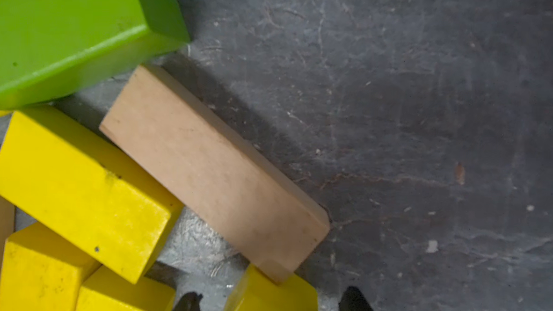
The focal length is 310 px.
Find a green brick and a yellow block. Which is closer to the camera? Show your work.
Green brick: pixel (69, 13), depth ~ 8.0 cm
Yellow block: pixel (63, 173), depth ~ 10.3 cm
Compare the depths: 8.0 < 10.3
Answer: green brick
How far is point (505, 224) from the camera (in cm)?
10.4
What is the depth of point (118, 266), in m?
0.106
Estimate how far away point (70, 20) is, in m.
0.080
